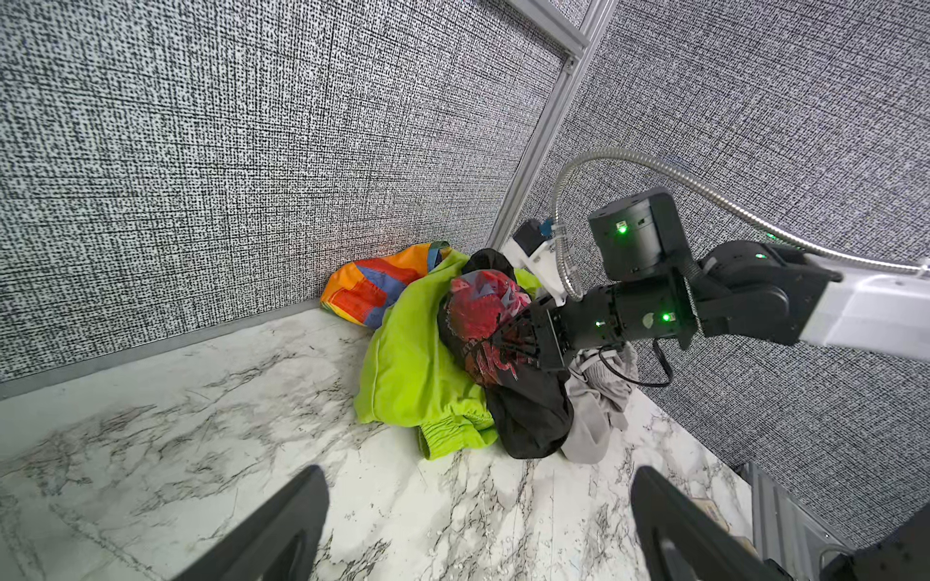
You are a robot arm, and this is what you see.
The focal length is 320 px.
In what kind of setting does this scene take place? The scene shows a robot workspace with a light-coloured table enclosed by speckled grey panels.
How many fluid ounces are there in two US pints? There are 32 US fluid ounces in two US pints.
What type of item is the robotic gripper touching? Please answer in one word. Clothing
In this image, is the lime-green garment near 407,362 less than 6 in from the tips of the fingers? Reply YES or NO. NO
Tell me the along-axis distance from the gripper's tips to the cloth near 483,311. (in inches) Around 11.6 in to go.
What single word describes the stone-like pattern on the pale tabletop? Marble
